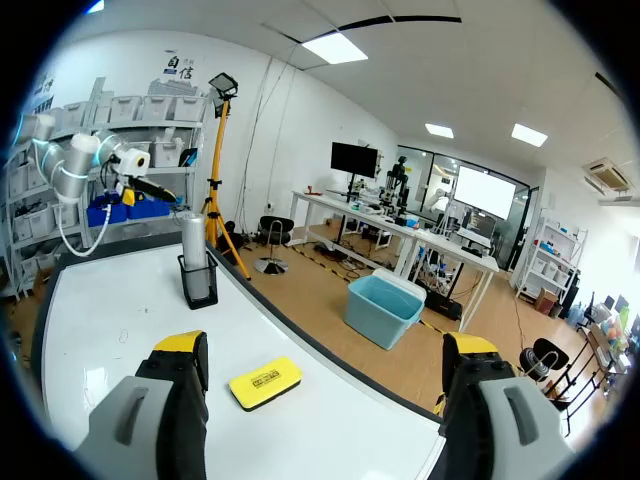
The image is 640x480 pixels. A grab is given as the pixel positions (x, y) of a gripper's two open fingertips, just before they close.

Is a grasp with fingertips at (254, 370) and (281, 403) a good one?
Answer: Yes

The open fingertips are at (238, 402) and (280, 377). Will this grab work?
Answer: No

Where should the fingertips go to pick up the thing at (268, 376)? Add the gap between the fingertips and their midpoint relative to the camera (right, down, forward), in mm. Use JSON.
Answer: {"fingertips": [[247, 370], [275, 410]], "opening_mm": 84, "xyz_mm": [-97, 216, 249]}

